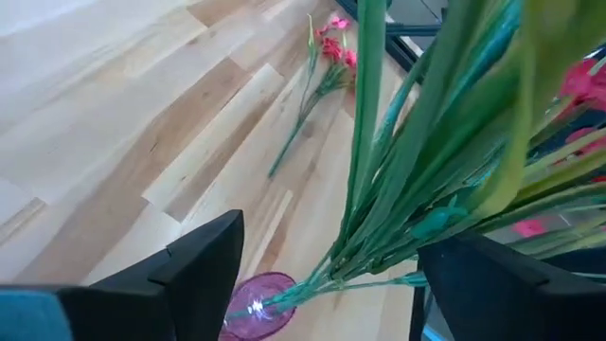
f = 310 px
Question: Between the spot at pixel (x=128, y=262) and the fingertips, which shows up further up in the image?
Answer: the fingertips

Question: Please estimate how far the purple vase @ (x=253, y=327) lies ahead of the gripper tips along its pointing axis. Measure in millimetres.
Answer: about 84 mm

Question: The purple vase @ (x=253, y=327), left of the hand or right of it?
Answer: left

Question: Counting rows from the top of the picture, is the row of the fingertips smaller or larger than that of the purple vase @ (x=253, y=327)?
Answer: smaller

